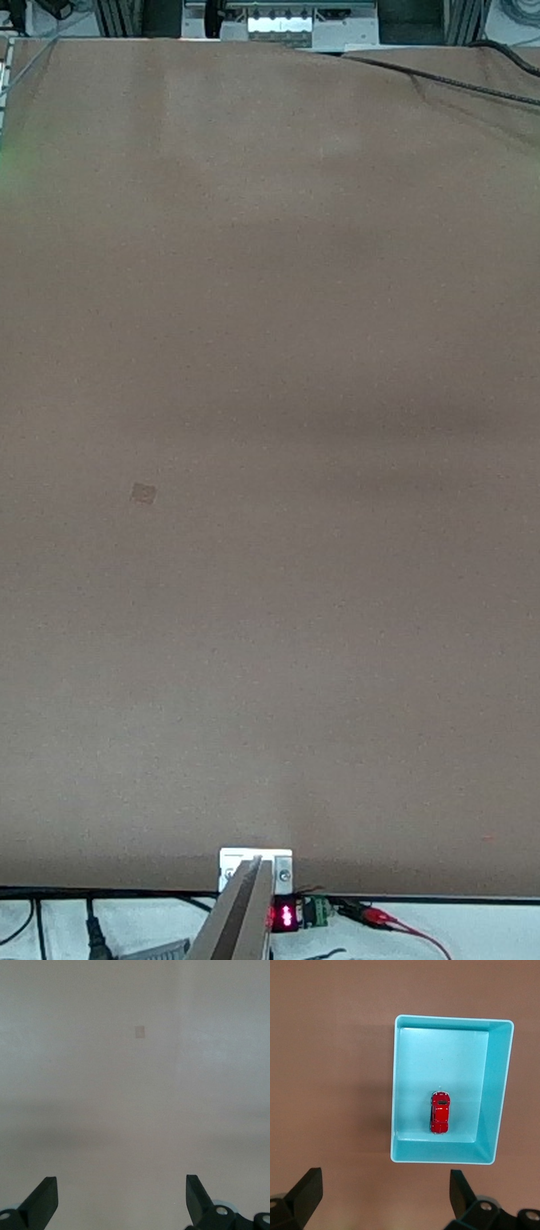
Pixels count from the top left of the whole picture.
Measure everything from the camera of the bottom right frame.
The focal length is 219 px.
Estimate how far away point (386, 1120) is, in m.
0.574
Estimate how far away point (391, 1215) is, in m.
0.636
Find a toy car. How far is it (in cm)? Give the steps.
Position in the image: (440, 1112)
Edges: (439, 1133), (441, 1092)
Size in pixels = √((441 - 439)² + (1133 - 1092)²) = 41 px
True size ≈ 10.1 cm
Depth = focal length · true size / size in pixels = 219 · 10.1 / 41 = 53.9 cm
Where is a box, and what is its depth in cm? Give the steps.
Position in the image: (496, 1089)
Edges: (447, 1163), (454, 1018)
Size in pixels = √((454 - 447)² + (1163 - 1018)²) = 145 px
True size ≈ 32.0 cm
Depth = focal length · true size / size in pixels = 219 · 32.0 / 145 = 48.3 cm
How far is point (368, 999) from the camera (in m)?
0.513
